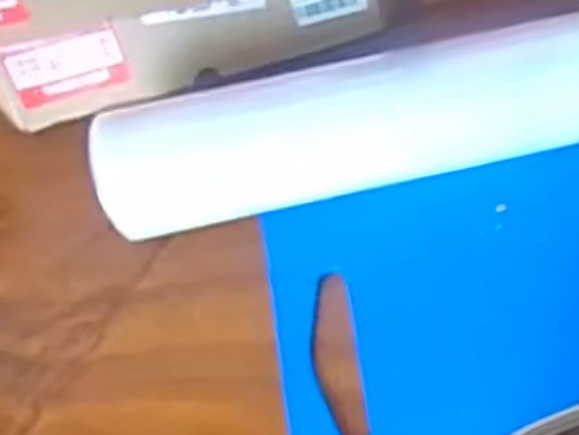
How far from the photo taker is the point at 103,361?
674 mm

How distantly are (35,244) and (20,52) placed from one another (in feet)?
0.418

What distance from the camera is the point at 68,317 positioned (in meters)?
0.693

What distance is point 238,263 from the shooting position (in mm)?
684

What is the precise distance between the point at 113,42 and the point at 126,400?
0.242 meters

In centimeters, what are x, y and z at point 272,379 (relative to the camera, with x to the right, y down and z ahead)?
(-0.9, 10.2, 64.0)

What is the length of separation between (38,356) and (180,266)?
0.336 feet

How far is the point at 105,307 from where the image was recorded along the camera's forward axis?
692 millimetres

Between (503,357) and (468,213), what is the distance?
100 mm

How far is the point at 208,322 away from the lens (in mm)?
668

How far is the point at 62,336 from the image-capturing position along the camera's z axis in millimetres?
689

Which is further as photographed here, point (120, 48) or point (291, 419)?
point (120, 48)

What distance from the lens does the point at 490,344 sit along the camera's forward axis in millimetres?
630

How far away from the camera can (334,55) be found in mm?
745

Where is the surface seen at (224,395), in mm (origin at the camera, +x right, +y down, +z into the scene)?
(-38, 113, 643)

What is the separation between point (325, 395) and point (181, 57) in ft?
0.869

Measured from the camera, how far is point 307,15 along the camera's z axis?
723 millimetres

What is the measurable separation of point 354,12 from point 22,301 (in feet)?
0.975

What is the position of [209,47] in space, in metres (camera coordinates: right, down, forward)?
(-0.051, -0.118, 0.734)
